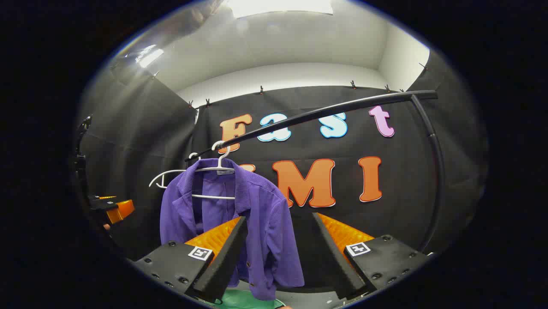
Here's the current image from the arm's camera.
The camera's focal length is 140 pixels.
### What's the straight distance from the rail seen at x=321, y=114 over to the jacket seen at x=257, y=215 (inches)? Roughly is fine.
Approx. 13 in

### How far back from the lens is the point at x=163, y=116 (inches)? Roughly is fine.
Approx. 30 in

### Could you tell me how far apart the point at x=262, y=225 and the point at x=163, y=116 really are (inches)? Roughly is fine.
Approx. 43 in

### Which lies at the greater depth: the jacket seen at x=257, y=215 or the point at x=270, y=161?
The point at x=270, y=161

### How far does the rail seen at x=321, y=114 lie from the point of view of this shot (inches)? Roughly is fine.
Approx. 9 in

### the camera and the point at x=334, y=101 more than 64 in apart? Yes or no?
No

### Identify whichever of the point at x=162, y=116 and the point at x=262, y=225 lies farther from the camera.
The point at x=162, y=116

